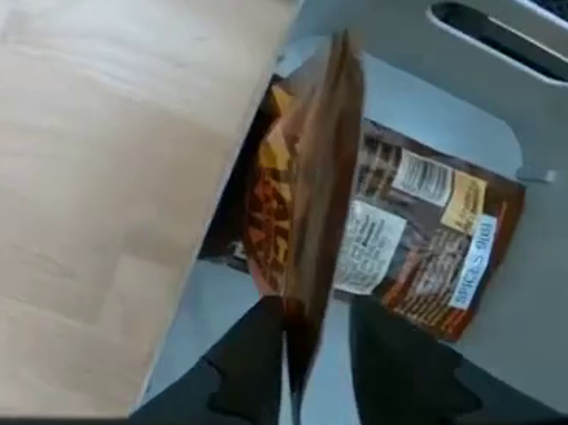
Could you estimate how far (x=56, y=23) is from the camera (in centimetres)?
18.6

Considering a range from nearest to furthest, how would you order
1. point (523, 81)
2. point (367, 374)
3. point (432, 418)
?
point (432, 418) < point (367, 374) < point (523, 81)

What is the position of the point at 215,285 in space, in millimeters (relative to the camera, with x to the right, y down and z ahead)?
(-29, 31, 212)

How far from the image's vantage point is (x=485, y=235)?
0.214m

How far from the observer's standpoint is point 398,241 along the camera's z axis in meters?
0.210

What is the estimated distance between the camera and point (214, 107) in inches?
7.94

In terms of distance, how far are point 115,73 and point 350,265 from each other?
12.0 centimetres

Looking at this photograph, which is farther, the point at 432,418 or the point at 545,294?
the point at 545,294

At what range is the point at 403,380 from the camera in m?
0.071

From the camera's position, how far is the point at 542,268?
20.1cm

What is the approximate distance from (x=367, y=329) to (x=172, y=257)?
0.135 meters

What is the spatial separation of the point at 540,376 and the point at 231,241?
0.127m

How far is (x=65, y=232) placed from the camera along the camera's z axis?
19.9cm

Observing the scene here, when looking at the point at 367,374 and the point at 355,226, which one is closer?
the point at 367,374

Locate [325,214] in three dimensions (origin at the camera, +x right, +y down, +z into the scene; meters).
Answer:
(0.008, 0.000, 0.092)

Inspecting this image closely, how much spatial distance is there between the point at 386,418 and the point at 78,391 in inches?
6.79

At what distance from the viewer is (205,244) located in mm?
201

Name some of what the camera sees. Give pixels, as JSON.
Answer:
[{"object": "brown packet", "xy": [302, 212]}]
